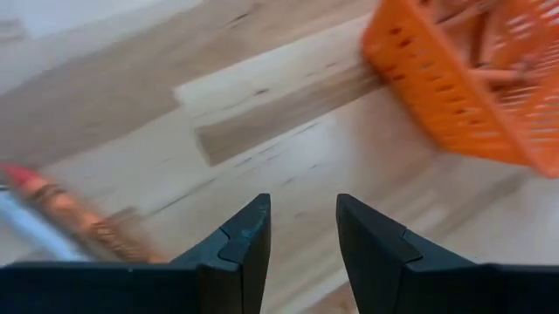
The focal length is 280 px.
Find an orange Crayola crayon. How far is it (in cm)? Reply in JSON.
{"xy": [100, 236], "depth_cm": 12.7}
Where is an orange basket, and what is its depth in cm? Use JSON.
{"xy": [493, 123], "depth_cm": 12.2}
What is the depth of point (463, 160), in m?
0.177
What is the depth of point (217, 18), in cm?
14.8
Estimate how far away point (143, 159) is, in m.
0.135
